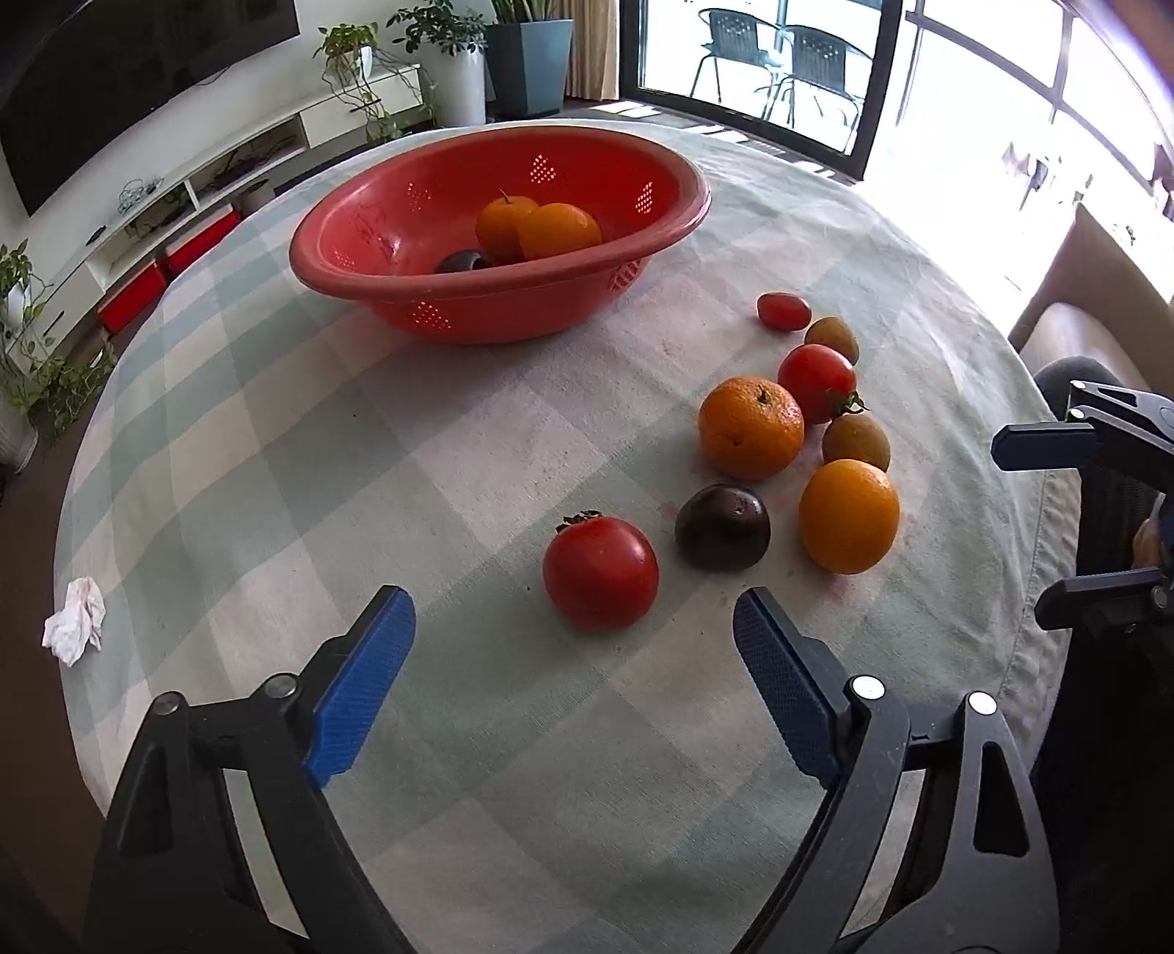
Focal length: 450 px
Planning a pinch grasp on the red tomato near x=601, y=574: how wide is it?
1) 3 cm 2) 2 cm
1) 3 cm
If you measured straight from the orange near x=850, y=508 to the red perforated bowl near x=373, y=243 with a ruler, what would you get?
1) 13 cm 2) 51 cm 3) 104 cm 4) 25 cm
4) 25 cm
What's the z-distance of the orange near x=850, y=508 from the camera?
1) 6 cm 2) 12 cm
2) 12 cm
